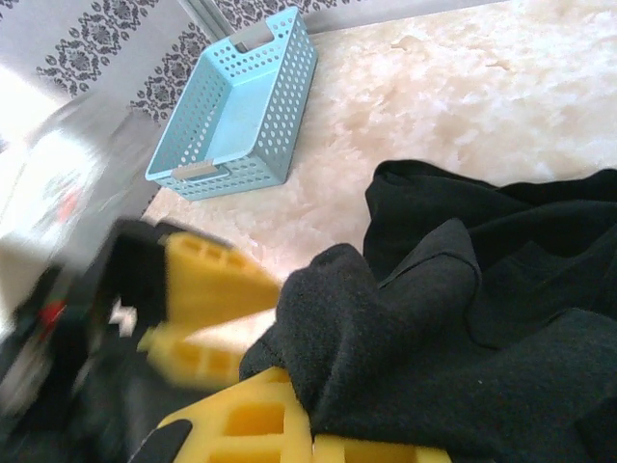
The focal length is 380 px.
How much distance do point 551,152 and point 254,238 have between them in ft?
1.124

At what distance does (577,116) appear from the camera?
0.355 meters

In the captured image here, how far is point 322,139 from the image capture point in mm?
525

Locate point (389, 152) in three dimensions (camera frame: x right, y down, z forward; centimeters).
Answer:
(9.7, -9.9, 45.2)

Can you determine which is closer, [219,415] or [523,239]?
[219,415]

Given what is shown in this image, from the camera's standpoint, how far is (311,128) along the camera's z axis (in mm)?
548

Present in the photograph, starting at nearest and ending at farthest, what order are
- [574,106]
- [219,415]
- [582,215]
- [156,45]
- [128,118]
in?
[219,415]
[128,118]
[582,215]
[574,106]
[156,45]

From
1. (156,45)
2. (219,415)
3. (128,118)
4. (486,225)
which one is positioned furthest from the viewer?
(156,45)

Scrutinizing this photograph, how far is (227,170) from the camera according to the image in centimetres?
49.7

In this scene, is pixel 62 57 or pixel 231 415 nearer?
pixel 231 415

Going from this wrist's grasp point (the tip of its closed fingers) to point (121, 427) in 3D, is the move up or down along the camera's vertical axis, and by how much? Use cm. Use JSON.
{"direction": "down", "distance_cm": 2.3}

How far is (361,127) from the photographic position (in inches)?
19.54

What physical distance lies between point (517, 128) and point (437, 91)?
0.118 m

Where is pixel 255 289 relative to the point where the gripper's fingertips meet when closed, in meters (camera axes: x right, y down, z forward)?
(-0.028, -0.008, 0.101)

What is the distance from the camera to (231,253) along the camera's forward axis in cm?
19.9

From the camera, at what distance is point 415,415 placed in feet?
0.210

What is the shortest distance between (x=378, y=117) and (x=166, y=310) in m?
0.392

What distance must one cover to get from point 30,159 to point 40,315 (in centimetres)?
5.6

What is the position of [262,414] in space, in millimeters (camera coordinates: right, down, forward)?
(-9, 33, 71)

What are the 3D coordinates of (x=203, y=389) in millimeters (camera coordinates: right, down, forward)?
(-33, 49, 119)

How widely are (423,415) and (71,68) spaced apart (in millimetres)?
743

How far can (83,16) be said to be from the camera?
0.608 metres

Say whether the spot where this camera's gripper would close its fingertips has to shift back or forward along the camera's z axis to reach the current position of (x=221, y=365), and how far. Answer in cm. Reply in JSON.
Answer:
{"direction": "forward", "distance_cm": 4.0}

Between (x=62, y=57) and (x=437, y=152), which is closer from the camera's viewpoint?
(x=437, y=152)

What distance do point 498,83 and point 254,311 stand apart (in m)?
0.387

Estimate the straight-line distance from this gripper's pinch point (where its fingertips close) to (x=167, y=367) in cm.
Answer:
5.3

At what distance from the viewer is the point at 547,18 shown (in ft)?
1.408
